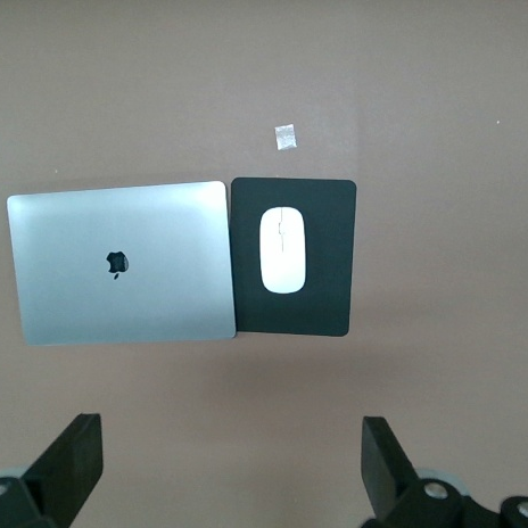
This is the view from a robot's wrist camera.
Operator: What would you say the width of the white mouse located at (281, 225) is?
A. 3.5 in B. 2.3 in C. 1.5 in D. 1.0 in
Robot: B.
